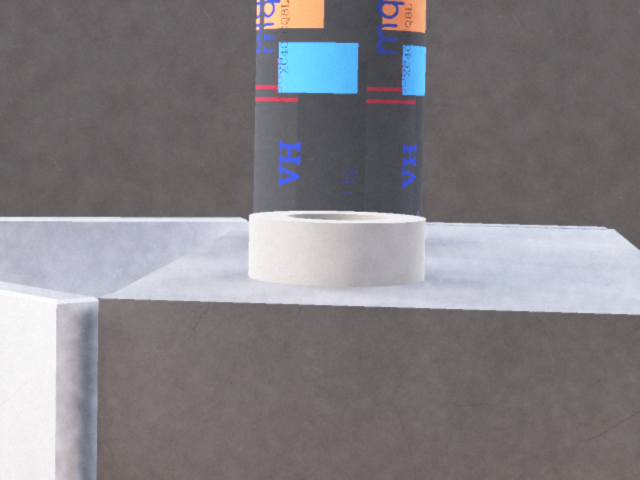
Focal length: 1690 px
The distance from the camera to the spot at [32, 149] is 3.75 m.
From the look of it, the spot at [627, 213] is 3.61 m from the camera.
The spot at [157, 57] and the spot at [222, 111] sit about 0.19 m from each other.
Of the spot at [298, 243] and the spot at [432, 217], the one in front from the camera's view is the spot at [298, 243].
